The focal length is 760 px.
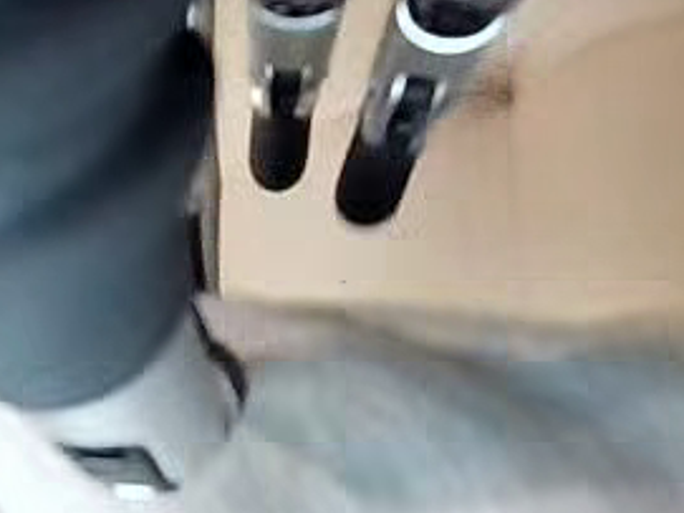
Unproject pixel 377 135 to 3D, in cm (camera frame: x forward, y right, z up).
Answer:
(17.0, 0.7, 2.5)

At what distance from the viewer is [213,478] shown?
0.11 meters

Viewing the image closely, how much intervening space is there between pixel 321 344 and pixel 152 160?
0.07m

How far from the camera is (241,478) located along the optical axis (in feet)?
0.36

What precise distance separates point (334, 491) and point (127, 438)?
0.121ft

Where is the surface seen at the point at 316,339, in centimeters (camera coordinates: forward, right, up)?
(12.7, -0.4, -1.4)

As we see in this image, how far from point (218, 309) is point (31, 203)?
86 mm

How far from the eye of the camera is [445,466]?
11.7cm

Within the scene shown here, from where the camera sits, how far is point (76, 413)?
0.08 meters

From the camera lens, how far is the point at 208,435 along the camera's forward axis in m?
0.10

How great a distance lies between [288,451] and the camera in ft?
0.38

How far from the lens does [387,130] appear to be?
0.549ft

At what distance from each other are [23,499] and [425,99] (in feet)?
0.33

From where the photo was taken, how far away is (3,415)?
0.380ft

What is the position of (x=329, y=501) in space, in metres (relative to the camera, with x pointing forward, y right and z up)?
(0.111, -0.002, -0.036)

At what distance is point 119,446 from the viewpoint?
0.09m
